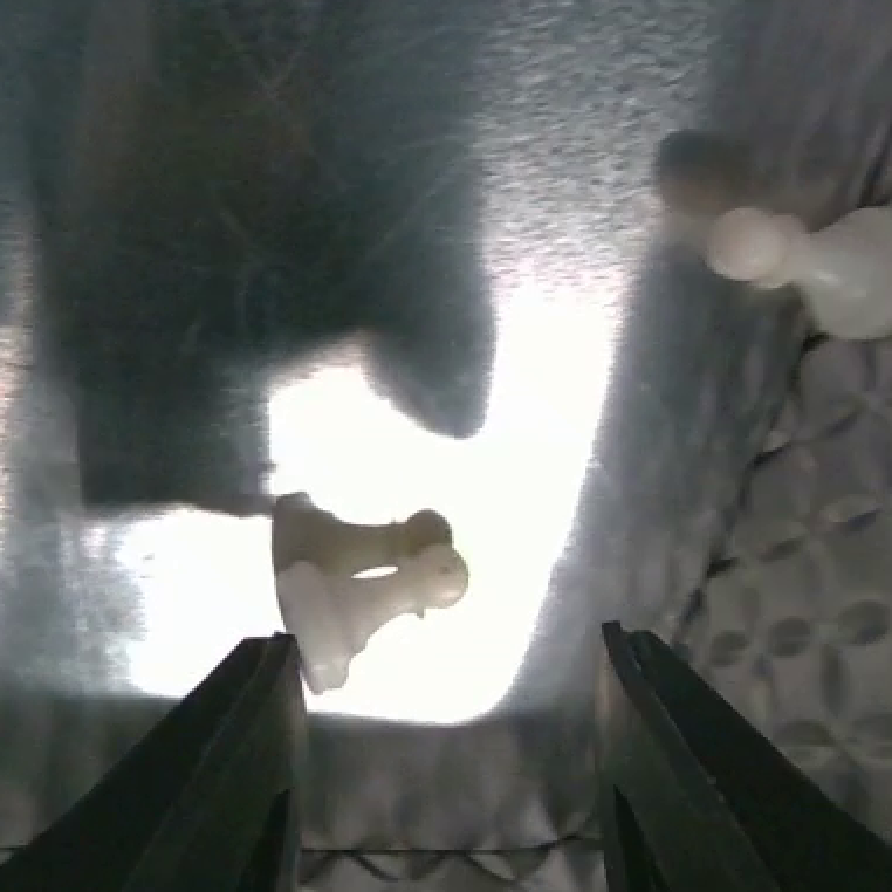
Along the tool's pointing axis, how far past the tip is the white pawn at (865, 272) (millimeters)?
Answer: 26 millimeters.
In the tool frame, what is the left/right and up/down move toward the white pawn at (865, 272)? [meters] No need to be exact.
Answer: Right 0.05 meters and up 0.04 meters.
